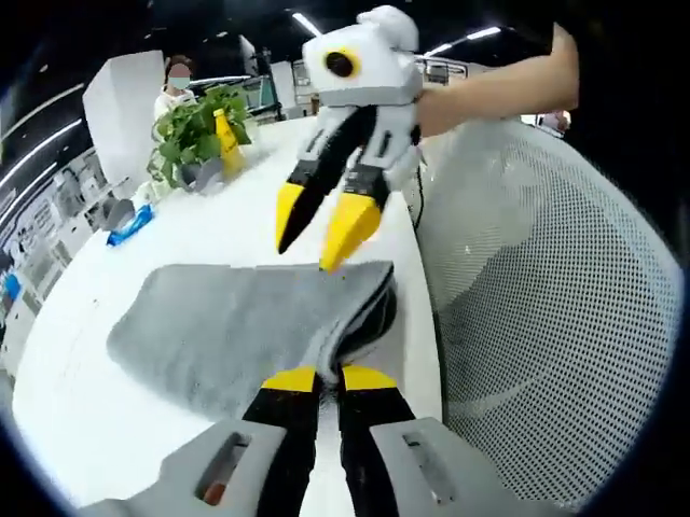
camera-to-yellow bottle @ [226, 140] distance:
53cm
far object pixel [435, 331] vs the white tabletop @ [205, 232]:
The white tabletop @ [205, 232]
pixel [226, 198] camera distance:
47cm
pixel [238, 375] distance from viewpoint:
17cm
